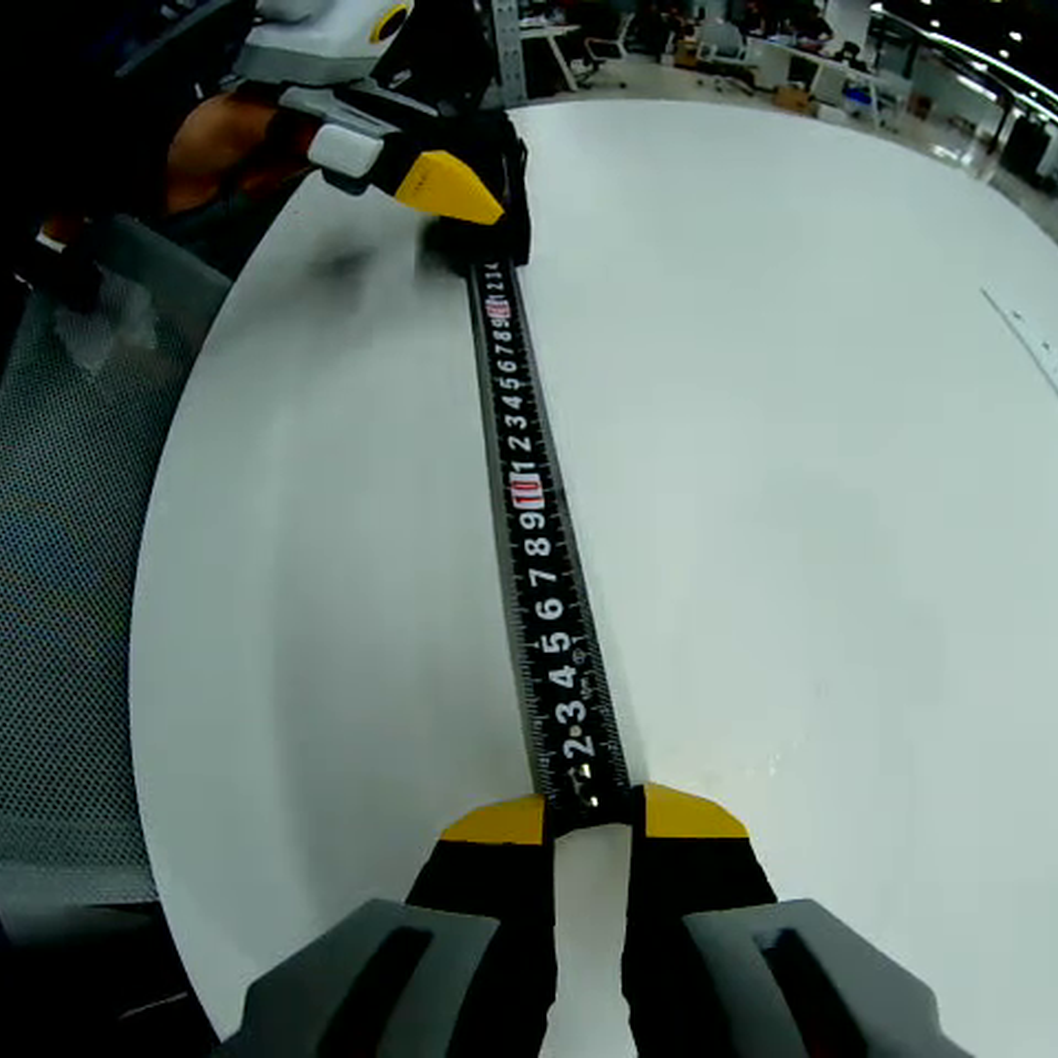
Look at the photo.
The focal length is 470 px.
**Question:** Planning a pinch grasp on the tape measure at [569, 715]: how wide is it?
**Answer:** 0.8 inches.

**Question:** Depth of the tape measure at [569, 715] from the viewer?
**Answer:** 4.3 inches.

